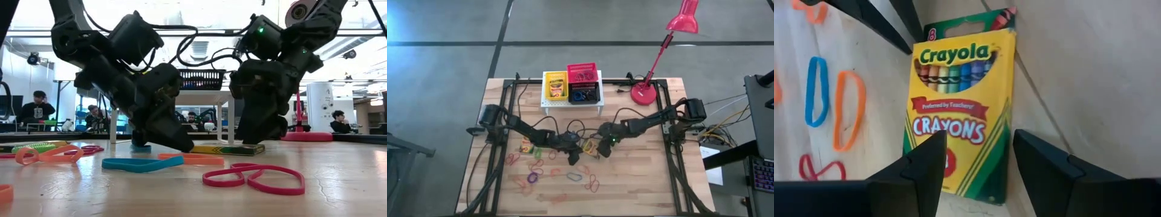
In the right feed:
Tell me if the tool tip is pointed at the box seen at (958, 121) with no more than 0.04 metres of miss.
Yes
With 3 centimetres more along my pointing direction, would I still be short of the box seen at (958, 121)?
No
